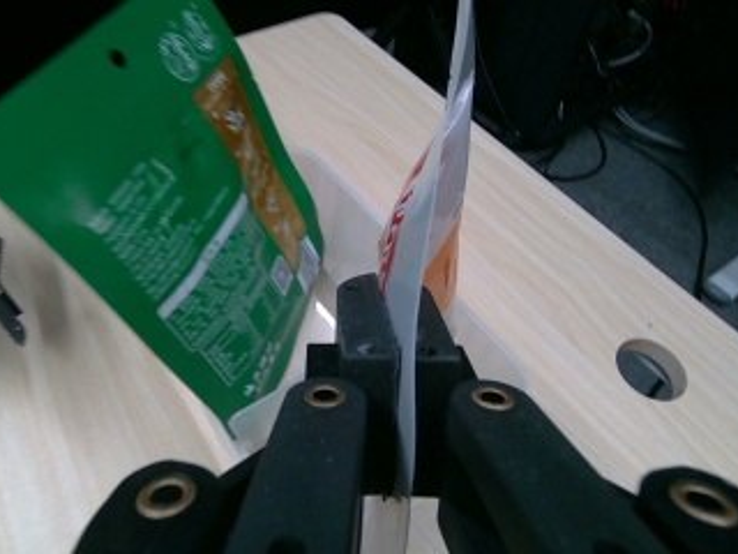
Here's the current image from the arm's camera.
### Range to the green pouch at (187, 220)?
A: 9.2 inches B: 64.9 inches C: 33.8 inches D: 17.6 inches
A

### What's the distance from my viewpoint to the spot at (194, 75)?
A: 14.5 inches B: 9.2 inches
B

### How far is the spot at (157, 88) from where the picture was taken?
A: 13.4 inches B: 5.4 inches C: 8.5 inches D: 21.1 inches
C

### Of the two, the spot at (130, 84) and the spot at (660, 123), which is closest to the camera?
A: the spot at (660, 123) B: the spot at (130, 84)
B

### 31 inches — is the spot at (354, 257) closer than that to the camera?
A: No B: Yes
B

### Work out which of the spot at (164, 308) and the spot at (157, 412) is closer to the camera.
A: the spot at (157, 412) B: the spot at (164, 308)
B

